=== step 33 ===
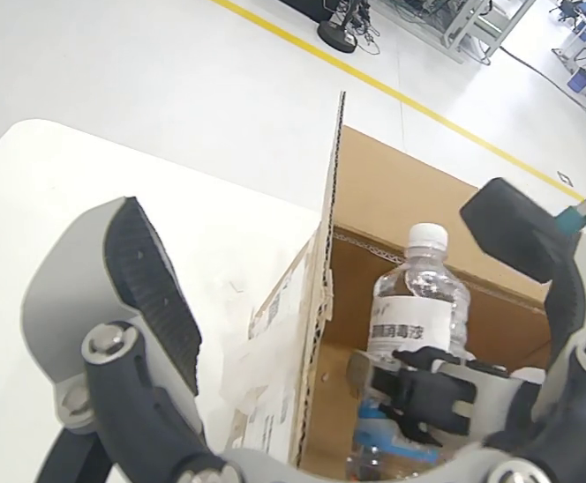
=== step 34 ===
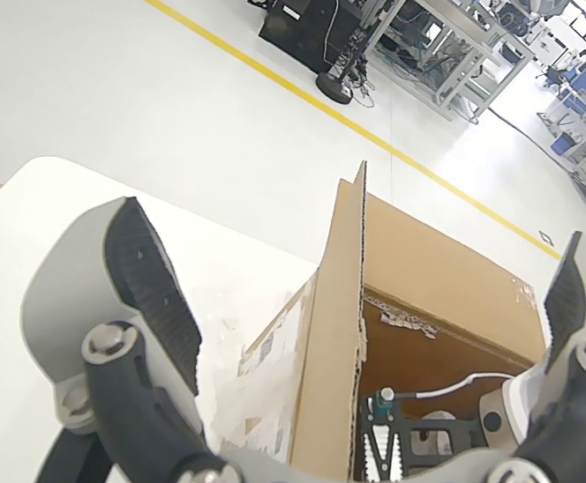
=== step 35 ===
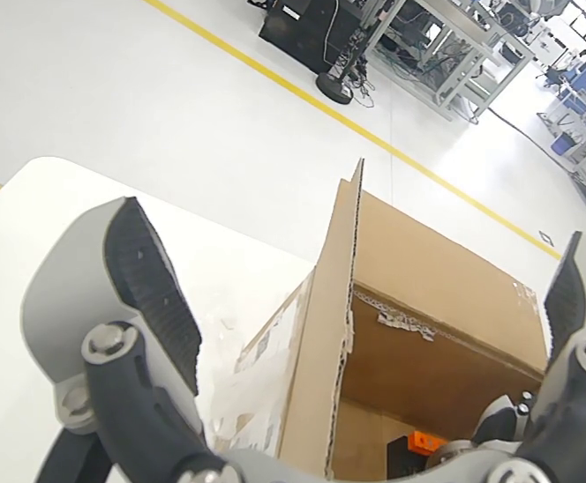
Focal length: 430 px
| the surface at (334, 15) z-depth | 2.43 meters. |
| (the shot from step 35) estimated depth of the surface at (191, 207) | 1.48 meters. |
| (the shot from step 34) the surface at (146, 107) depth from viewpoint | 1.67 meters. |
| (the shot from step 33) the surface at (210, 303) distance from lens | 0.45 meters. |
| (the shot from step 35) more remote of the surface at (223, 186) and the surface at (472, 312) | The surface at (223, 186). |
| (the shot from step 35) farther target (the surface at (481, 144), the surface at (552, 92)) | The surface at (552, 92). |
